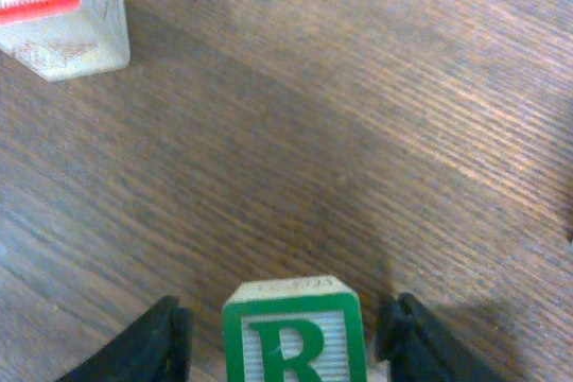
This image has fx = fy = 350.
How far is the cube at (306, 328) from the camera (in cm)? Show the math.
Real size ~ 3.0 cm
Edges: (224, 328), (362, 328)
Size in the image = 362 - 224 = 138 px
Distance from the camera = focal length * real size / size in the image = 350 * 3.0 / 138 = 7.6 cm
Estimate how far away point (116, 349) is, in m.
0.062
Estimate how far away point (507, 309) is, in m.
0.102
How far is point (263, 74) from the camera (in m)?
0.116
